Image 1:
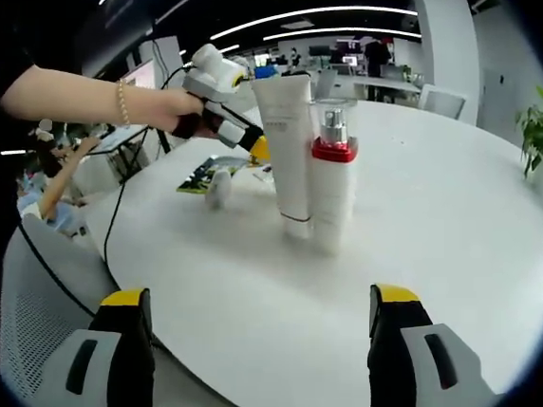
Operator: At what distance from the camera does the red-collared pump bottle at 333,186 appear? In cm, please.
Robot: Roughly 17.1 cm.
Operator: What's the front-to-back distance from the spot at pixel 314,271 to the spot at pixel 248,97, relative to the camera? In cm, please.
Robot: Roughly 233.2 cm.
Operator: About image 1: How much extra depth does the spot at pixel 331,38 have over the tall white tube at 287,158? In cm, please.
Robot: Roughly 337.4 cm.
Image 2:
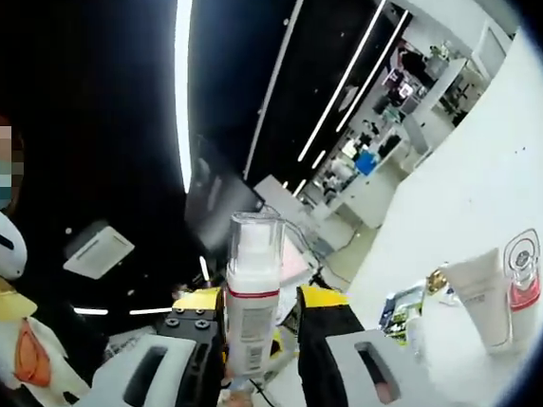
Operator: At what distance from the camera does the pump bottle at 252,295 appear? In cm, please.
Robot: Roughly 9.9 cm.
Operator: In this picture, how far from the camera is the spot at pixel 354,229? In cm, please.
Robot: Roughly 372.7 cm.
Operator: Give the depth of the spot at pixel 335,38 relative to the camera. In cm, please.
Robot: Roughly 271.9 cm.
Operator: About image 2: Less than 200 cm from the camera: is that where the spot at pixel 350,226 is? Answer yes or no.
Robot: No.
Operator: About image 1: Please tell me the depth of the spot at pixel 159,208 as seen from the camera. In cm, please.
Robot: Roughly 36.6 cm.
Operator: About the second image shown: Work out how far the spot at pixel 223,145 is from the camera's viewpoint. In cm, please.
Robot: Roughly 305.1 cm.
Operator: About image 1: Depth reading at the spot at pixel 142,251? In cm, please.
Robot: Roughly 27.3 cm.
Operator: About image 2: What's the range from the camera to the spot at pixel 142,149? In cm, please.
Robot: Roughly 184.7 cm.
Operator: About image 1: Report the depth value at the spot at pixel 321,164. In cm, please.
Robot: Roughly 16.6 cm.
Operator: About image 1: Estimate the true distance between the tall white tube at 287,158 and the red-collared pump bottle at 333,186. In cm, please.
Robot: Roughly 5.4 cm.
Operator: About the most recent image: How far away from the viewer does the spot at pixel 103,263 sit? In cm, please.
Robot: Roughly 201.6 cm.
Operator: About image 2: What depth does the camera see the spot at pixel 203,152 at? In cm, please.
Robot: Roughly 72.7 cm.
